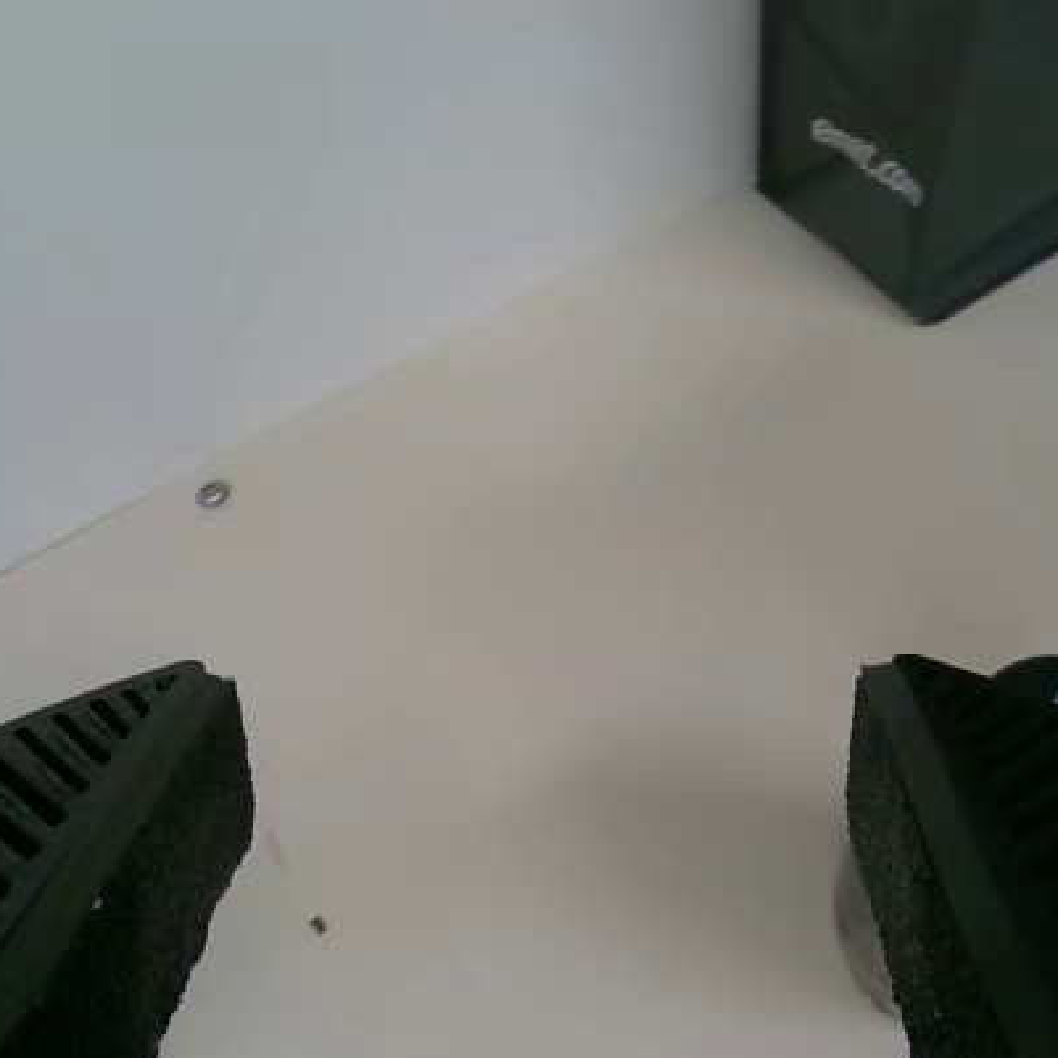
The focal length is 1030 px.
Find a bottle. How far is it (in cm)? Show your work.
Location: (856, 937)
Endpoints: (837, 864), (878, 1009)
Size in pixels = √((878 - 837)² + (1009 - 864)²) = 151 px
True size ≈ 4.8 cm
Depth = focal length × true size / size in pixels = 1030 × 4.8 / 151 = 32.7 cm
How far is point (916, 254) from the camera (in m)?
0.462
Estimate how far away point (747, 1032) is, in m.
0.335
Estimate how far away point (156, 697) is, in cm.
11.0
